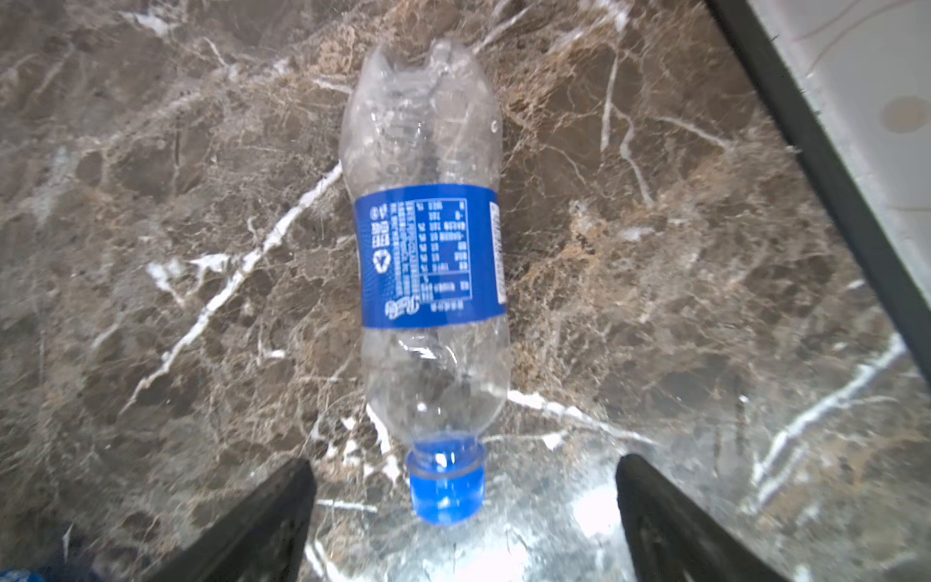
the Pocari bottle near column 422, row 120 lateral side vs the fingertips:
left
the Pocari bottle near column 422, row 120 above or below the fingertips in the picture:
above
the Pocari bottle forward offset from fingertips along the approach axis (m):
0.058
